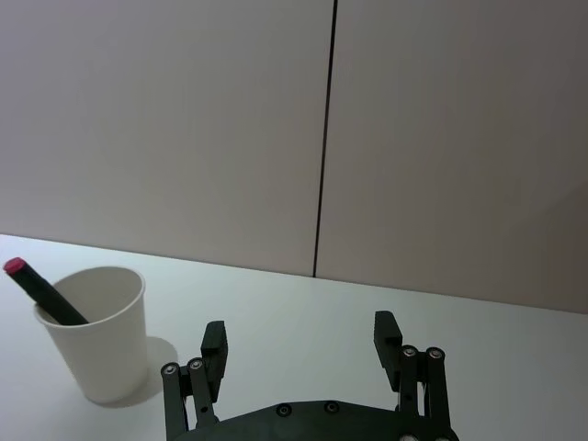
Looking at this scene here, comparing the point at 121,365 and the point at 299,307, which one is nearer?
the point at 121,365

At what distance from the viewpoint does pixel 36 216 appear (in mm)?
573

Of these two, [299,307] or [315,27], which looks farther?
[299,307]

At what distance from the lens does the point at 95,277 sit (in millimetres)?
346

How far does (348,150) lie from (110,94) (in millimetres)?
309

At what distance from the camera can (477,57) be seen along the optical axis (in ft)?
1.202

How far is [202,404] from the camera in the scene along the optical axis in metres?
0.130

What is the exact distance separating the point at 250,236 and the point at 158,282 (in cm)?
14.6

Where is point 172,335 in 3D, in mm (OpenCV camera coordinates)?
(-142, 136, 428)

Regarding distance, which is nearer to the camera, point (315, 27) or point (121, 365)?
point (121, 365)

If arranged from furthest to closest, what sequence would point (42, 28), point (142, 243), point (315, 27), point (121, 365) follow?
point (142, 243) > point (42, 28) > point (315, 27) > point (121, 365)

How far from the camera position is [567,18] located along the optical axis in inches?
13.31

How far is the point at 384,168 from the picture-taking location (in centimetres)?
44.1

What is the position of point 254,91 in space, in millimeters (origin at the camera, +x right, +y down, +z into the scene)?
(-44, -152, 425)

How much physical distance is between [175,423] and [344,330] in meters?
0.360

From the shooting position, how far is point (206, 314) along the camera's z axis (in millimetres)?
460

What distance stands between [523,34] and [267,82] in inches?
10.36

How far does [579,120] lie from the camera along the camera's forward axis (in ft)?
1.237

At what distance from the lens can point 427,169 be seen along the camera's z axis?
432mm

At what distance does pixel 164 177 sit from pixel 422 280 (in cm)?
38.9

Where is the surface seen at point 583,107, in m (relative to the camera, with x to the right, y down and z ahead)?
(0.301, -0.118, 0.370)

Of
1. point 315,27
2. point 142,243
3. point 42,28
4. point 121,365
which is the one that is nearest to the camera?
point 121,365

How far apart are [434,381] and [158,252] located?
0.503 m
